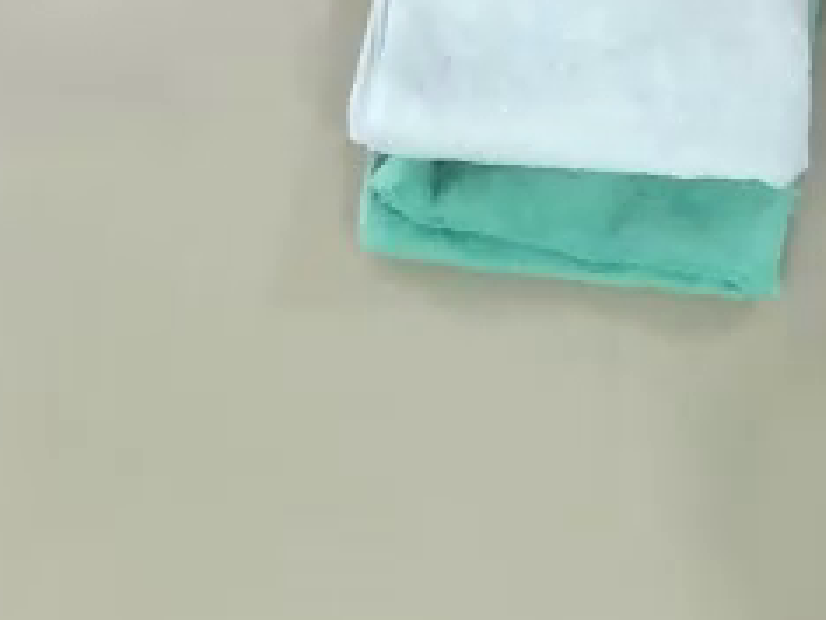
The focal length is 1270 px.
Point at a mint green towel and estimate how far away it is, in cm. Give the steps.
Position in the image: (582, 225)
Edges: (361, 204), (783, 243)
Size in pixels = √((783 − 361)² + (243 − 204)²) = 424 px
Actual size ≈ 17.0 cm
Distance = focal length × actual size ÷ size in pixels = 1270 × 17.0 ÷ 424 = 50.9 cm
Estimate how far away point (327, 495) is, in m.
0.52
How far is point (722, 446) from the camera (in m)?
0.51
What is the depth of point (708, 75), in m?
0.46
